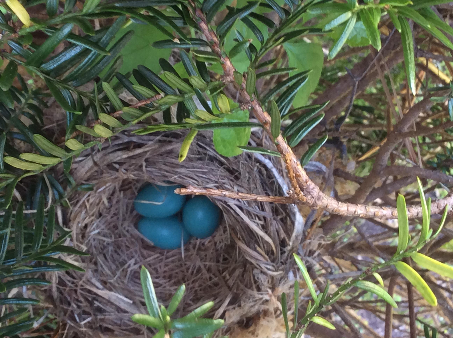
what's the gap in depth from the sunlit leaf at (408,54) to the twig at (233,194)
In mm, please.
Approx. 29 mm.
I need the actual distance from the twig at (233,194) to the sunlit leaf at (408,54), not the on-screen one. In mm, please.
Approx. 87 mm.
Please report the distance between the lens and the spot at pixel (208,6). In mm, please.
Approx. 162 mm.
Which would the camera see as farther away: the spot at pixel (301,123) or the spot at pixel (303,59)?
The spot at pixel (303,59).
Give an estimate of the distance between the spot at pixel (303,59) and the spot at pixel (11,120). In mm, please.
Approx. 158 mm.
